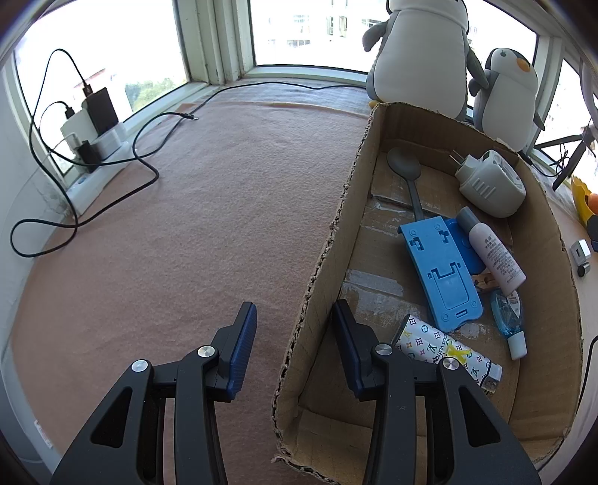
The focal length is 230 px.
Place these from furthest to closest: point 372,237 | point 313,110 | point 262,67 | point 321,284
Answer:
1. point 262,67
2. point 313,110
3. point 372,237
4. point 321,284

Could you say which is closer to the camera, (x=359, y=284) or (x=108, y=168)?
(x=359, y=284)

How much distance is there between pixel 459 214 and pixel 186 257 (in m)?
0.206

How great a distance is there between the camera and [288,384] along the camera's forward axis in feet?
0.209

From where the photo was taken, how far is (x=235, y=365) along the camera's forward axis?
74 mm

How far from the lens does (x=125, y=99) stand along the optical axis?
265 millimetres

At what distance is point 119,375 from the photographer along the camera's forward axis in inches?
4.13

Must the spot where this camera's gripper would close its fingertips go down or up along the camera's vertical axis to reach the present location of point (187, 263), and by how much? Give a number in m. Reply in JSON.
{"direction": "up", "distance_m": 0.024}

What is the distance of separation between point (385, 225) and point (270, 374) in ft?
0.423

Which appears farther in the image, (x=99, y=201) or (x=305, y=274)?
(x=99, y=201)

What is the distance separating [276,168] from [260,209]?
0.054 m

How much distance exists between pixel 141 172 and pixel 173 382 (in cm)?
26.0

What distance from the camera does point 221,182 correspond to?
20.1 centimetres

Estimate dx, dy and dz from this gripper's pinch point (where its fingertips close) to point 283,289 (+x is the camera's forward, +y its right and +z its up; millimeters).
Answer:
(11, -7, 9)

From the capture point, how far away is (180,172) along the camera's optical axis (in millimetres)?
217

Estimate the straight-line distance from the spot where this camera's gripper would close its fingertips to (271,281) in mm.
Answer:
25

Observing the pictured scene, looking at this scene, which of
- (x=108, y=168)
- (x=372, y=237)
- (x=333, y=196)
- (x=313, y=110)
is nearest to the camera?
(x=372, y=237)

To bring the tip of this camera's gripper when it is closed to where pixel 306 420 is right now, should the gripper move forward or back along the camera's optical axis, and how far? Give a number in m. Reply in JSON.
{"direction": "back", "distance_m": 0.037}

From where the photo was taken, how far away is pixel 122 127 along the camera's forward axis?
236 millimetres

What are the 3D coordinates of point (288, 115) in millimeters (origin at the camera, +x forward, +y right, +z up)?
(280, -8, 184)

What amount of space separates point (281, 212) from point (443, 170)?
0.592 ft

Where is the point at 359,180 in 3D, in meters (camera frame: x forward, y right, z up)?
(0.129, 0.039, 0.040)

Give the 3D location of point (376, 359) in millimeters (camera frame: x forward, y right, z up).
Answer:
(72, 29, -40)

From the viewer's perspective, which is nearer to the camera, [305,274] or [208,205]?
[305,274]

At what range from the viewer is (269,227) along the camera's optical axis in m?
0.169

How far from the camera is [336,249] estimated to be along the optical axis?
96 millimetres

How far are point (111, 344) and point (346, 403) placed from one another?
6.37 inches
